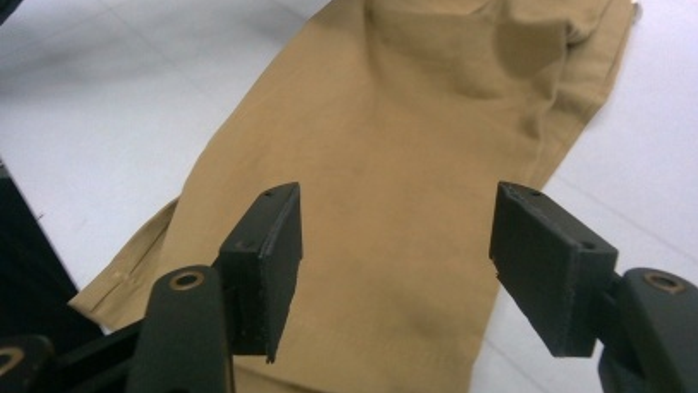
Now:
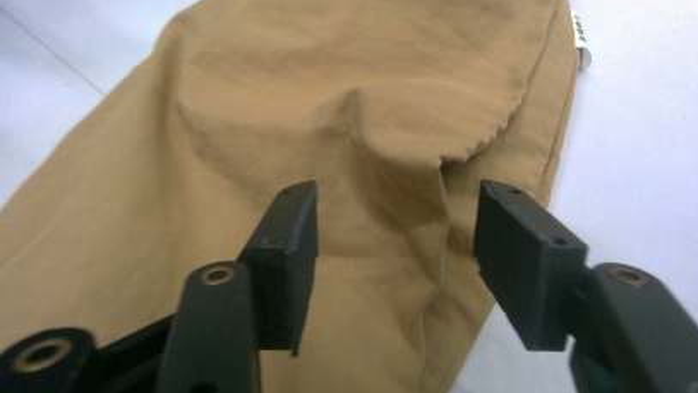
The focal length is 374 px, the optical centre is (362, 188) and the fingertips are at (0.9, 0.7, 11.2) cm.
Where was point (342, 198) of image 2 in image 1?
[487, 61]
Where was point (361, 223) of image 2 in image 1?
[498, 77]
